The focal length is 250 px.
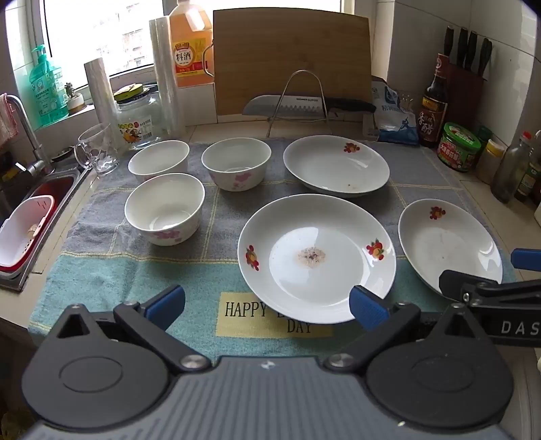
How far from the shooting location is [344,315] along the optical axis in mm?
223

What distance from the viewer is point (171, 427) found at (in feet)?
0.12

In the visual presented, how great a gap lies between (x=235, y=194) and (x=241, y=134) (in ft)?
0.73

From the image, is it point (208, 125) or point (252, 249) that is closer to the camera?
point (252, 249)

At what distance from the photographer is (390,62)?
479 millimetres

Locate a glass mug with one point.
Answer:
[96,151]

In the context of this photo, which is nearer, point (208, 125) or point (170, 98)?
point (170, 98)

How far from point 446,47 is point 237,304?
27.46 inches

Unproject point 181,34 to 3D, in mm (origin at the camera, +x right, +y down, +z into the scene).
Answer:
(-199, -444, 432)

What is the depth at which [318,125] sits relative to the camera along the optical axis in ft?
1.86

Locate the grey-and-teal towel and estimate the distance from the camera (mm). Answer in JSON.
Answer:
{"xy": [135, 264], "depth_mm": 297}

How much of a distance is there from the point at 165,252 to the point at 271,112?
1.197 feet

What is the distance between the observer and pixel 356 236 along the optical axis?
0.31 meters

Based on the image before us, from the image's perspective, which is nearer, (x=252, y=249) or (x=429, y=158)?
(x=252, y=249)

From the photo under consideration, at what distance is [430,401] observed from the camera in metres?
0.04

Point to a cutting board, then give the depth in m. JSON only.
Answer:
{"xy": [290, 58], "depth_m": 0.449}

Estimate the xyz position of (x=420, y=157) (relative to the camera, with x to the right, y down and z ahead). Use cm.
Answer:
(34.3, -15.4, 47.7)

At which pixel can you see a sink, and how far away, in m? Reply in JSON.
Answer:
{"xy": [61, 188], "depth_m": 0.455}

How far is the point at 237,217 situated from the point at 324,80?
1.212 feet

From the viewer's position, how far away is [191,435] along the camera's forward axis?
0.03m

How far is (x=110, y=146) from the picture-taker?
43.6 centimetres
